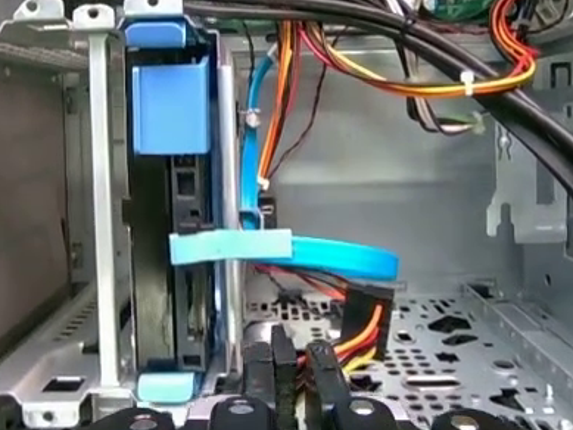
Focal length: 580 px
* **the blue block at x=171, y=93 width, estimated:** 22 mm
* **camera-to-blue block at x=171, y=93 distance:** 172 mm
